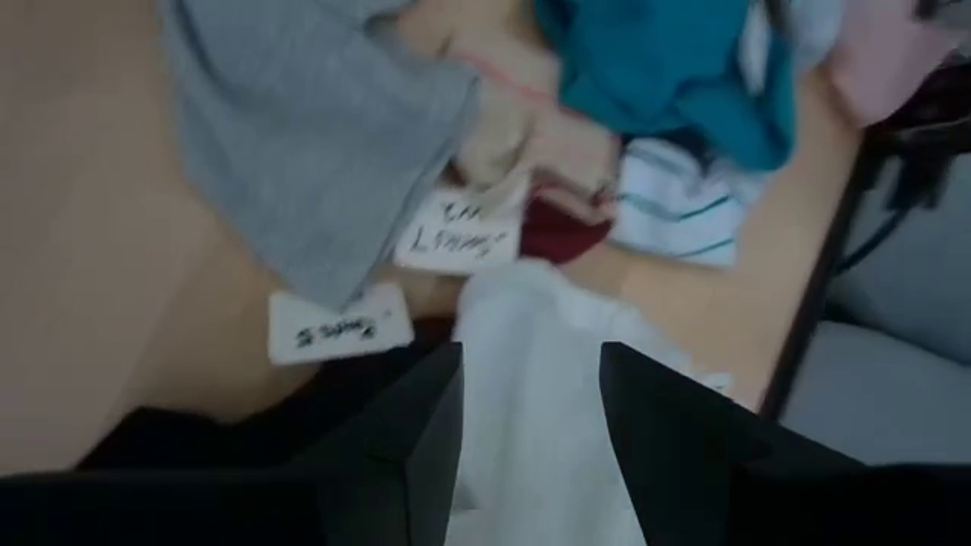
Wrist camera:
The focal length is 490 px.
Q: Scanning sideways across the image, starting from which edge, right or left, would the pale pink garment at (891, 47) turn up later?
Options: right | left
A: left
Q: Starting at the middle of the photo, does the path to the white cloth at (683, 210) head away from or towards the right border?
Options: towards | away from
A: towards
